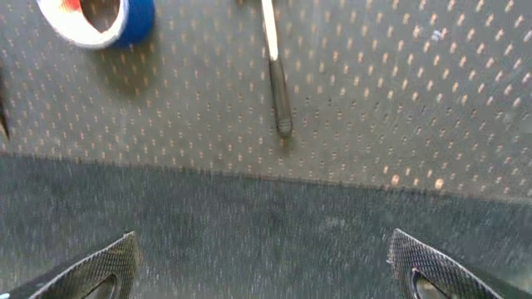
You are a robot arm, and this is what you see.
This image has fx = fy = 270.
You point straight at the pegboard at (409, 77) after moving 0.145 m to the right and 0.009 m up.
The gap from the gripper tips to the blue tape roll at (131, 26) is around 0.270 m.
The lateral correction needed for the black grip at (281, 100) is to the right.
